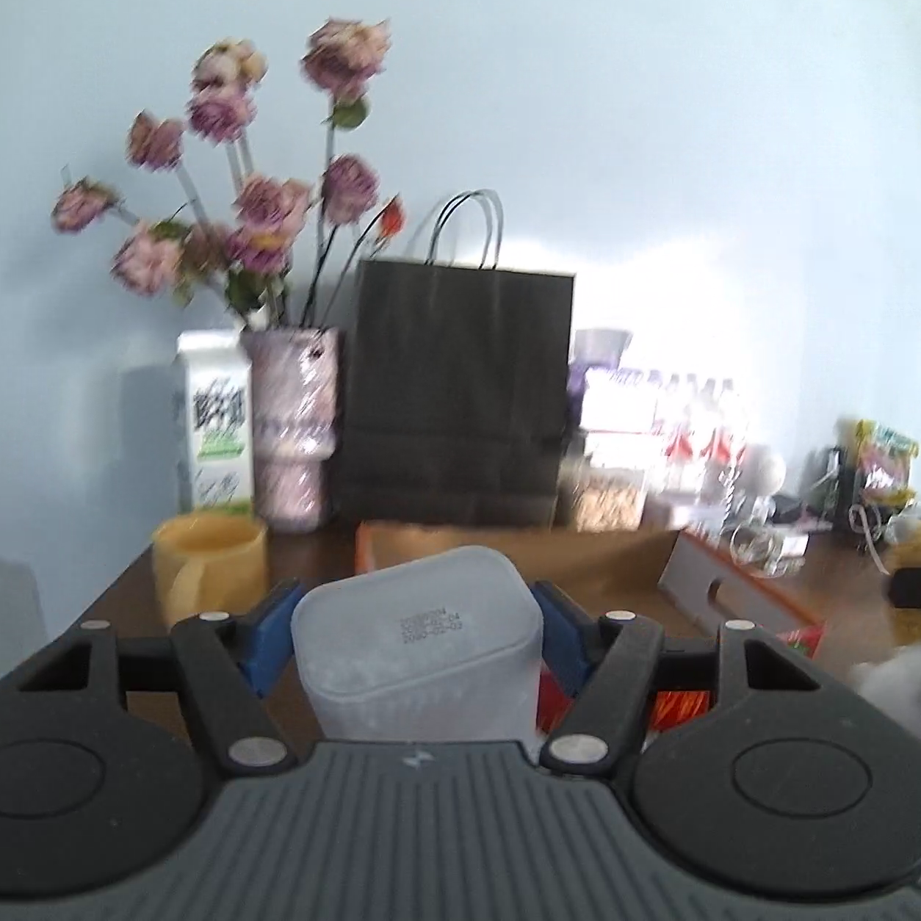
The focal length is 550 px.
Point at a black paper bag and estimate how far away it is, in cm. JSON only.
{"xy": [459, 393], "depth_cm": 62.3}
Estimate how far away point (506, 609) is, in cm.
12.6
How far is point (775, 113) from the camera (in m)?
0.642
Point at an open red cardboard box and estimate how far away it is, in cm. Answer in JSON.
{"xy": [569, 554], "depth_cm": 51.1}
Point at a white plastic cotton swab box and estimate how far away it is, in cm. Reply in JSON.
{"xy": [416, 657], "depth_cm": 11.8}
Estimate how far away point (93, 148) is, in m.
0.630
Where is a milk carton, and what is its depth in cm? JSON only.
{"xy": [214, 422], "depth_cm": 55.7}
